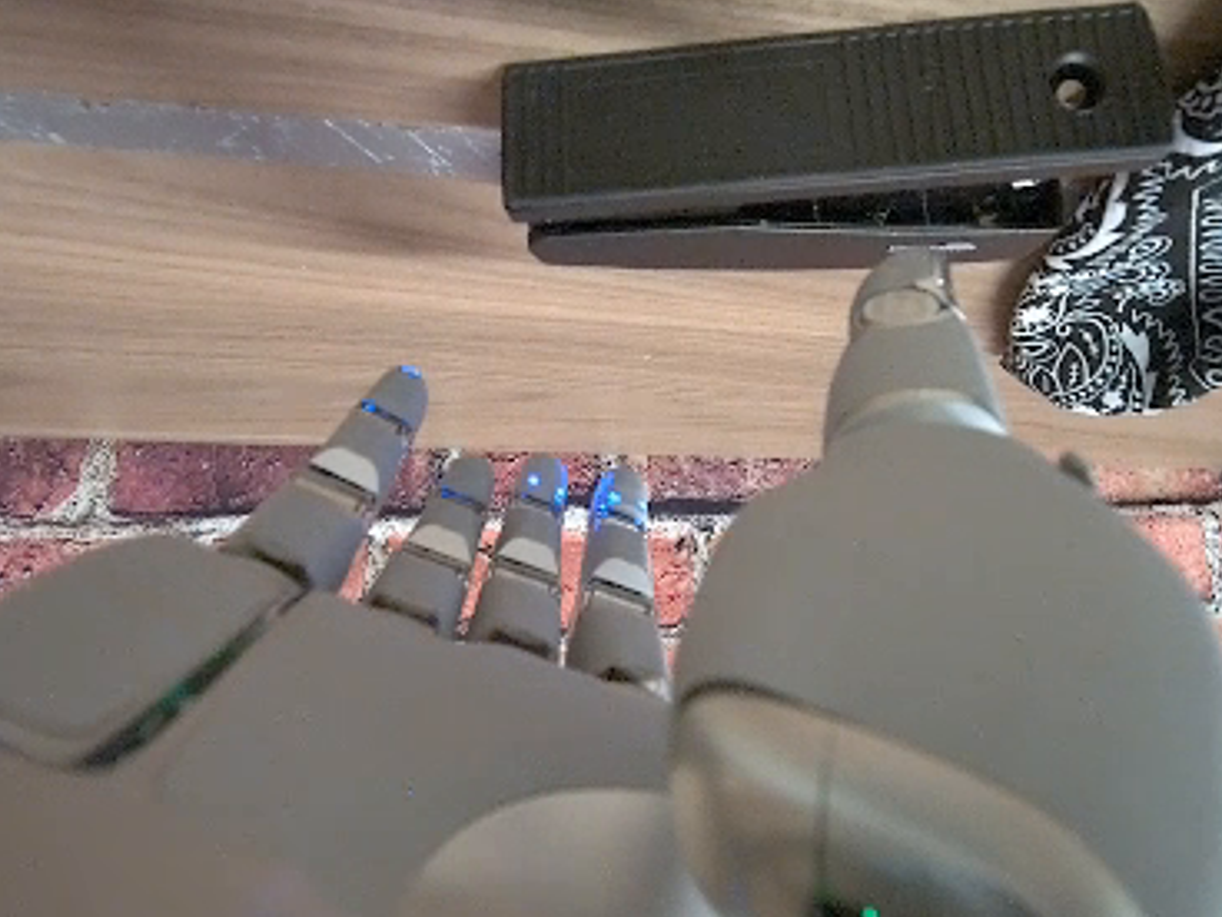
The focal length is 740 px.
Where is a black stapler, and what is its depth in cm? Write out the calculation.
Pixel: (831, 134)
Edges: (501, 180), (1172, 119)
Size in the image = sqrt((1172 - 501)**2 + (180 - 119)**2) = 674 px
Physical size ~ 15.5 cm
Distance = focal length * physical size / size in the image = 740 * 15.5 / 674 = 17.0 cm
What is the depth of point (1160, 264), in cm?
25.2
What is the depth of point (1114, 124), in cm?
16.9
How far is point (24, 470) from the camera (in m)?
0.41
